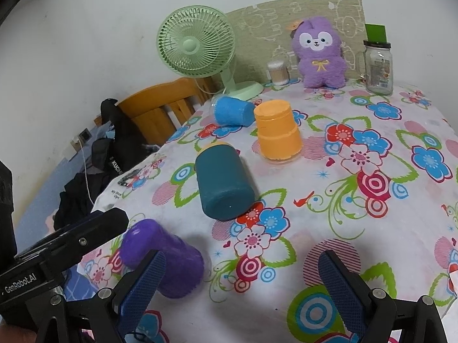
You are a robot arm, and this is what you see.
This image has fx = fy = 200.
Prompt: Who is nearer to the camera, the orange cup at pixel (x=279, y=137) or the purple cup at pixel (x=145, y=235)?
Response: purple cup

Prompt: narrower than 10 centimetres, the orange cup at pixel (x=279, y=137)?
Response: Yes

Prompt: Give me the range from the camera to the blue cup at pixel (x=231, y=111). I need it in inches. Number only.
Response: 15.0

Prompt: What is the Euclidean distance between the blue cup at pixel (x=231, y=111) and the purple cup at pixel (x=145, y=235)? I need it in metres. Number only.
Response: 0.314

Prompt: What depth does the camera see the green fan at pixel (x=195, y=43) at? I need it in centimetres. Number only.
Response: 36.0

